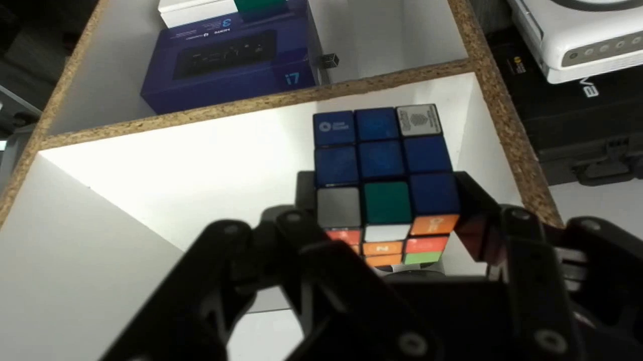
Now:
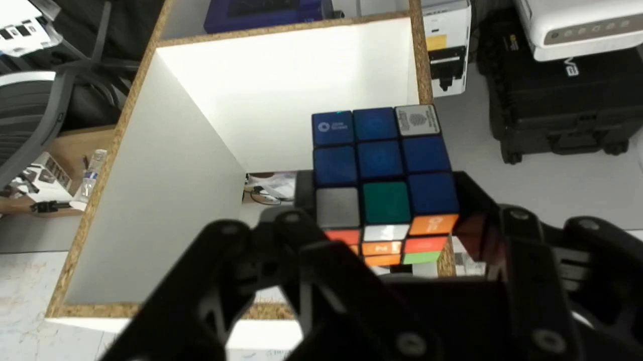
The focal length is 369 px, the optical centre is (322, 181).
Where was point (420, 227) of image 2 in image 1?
moved
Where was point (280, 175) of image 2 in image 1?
hidden
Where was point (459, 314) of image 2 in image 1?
on the gripper
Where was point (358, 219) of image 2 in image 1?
moved
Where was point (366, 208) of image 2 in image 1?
moved
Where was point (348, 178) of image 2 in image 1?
moved
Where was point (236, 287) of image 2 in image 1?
on the gripper
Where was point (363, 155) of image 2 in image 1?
moved
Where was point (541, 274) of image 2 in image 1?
on the gripper
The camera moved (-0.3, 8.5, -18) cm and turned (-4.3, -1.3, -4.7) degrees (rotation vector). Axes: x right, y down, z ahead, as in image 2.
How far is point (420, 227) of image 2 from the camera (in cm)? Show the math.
In image 1: it moved, so can't triangulate
Depth ≈ 14.5 cm
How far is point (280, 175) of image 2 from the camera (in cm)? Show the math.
In image 1: hidden, so can't triangulate
Depth ≈ 66.2 cm
